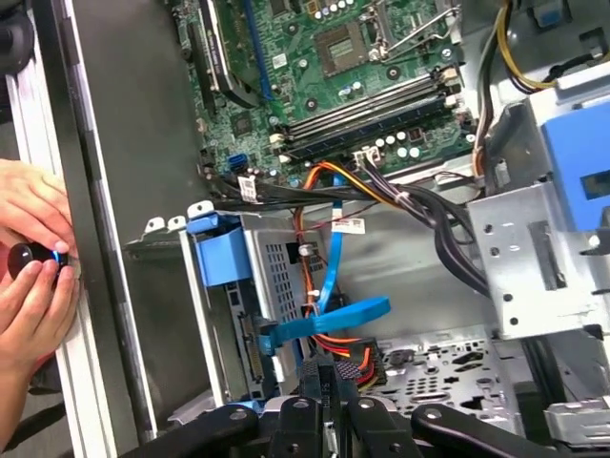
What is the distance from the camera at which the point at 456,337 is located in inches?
12.33

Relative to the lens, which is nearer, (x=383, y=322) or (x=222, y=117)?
(x=383, y=322)

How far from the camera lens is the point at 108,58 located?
0.878 ft

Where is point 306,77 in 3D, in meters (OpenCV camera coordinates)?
(0.003, -0.141, 0.343)

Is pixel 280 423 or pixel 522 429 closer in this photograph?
pixel 280 423

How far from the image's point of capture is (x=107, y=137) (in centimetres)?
24.3

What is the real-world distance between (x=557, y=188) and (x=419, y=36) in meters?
0.200

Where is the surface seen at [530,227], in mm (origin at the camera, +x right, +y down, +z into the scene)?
(94, -2, 156)

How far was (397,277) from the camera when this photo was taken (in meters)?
0.334

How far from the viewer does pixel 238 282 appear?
0.215 m

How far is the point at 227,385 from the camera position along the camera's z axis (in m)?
0.218

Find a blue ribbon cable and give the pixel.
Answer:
(328, 321)

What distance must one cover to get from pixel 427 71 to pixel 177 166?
0.742 feet

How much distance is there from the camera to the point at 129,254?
0.239 meters

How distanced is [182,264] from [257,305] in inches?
4.62

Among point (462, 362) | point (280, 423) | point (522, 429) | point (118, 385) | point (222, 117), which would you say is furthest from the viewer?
point (222, 117)

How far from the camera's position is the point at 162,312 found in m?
0.275

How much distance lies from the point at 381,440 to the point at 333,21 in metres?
0.341
